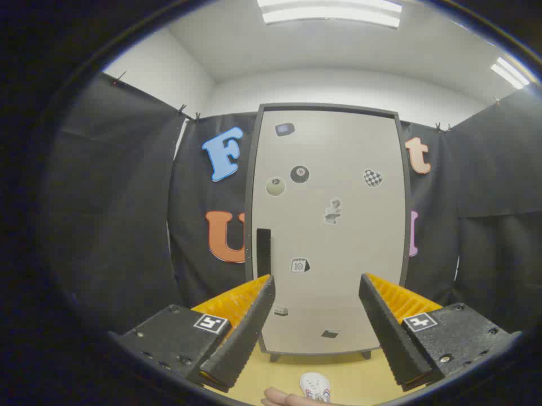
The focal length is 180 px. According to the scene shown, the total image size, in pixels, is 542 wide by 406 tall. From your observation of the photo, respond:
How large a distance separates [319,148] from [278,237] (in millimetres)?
244

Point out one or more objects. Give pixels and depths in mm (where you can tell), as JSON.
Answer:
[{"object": "small white shoe", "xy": [315, 387]}, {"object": "floor", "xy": [340, 369]}, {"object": "black matt handle", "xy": [263, 251], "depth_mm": 365}]

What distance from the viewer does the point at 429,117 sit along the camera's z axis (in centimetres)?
97.5

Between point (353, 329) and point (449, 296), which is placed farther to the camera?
point (449, 296)

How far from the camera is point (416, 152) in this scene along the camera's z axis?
0.793 meters

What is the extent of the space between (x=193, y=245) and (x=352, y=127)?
3.462 feet

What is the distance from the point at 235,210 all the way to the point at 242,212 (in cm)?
4.4

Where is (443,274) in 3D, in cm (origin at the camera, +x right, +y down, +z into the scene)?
(101.0, 50.4, 66.5)

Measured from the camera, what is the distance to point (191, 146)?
3.752ft

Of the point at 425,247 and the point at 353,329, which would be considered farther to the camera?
the point at 425,247

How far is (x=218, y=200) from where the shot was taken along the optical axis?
1036 mm

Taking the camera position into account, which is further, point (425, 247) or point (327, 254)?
point (425, 247)

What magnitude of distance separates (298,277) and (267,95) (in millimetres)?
1720

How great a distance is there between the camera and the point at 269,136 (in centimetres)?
42.9

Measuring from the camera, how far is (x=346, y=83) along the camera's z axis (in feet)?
4.145

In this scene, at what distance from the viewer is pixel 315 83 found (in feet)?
4.428

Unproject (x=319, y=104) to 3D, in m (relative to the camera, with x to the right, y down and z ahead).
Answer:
(0.113, -0.304, 0.416)

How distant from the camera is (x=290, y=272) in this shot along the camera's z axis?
1.236ft
